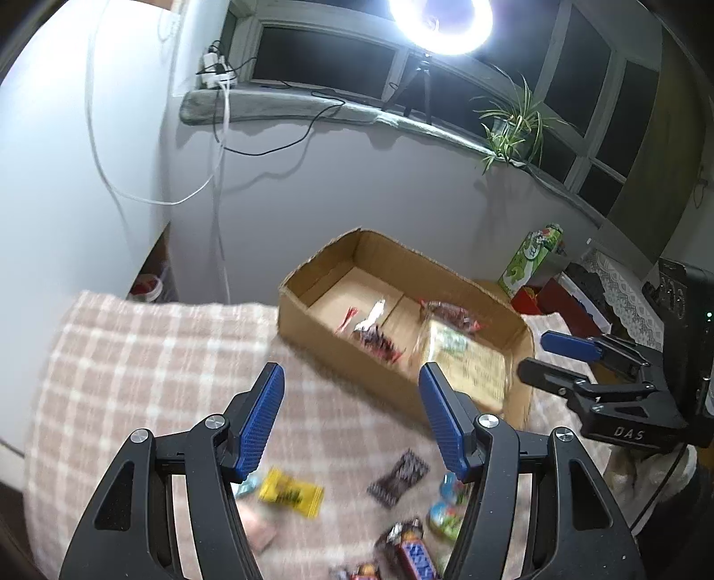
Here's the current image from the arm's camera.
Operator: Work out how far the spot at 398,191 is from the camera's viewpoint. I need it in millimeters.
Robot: Around 648 mm.
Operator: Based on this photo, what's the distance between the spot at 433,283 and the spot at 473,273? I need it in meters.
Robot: I get 0.665 m.
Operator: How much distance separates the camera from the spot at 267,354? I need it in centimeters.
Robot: Close to 25.5 cm.
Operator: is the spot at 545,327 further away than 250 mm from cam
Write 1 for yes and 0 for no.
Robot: 1
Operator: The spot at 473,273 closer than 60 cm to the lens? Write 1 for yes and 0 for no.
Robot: 0
